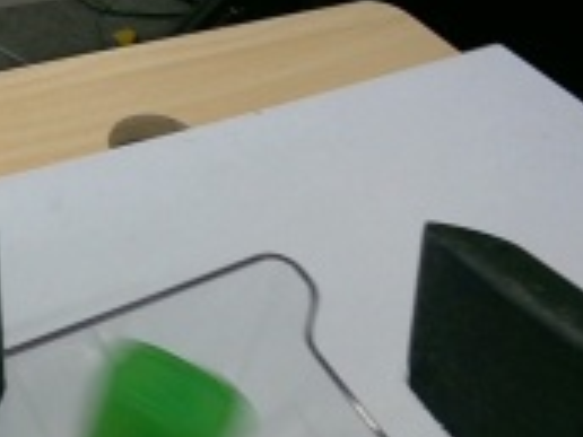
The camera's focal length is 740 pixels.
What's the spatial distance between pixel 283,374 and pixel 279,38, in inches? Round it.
13 in
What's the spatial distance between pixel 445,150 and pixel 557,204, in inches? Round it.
2 in
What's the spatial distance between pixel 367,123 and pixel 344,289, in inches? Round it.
5 in
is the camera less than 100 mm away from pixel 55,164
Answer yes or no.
no
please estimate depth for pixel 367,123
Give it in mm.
405 mm
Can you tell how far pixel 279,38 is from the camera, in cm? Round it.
49 cm
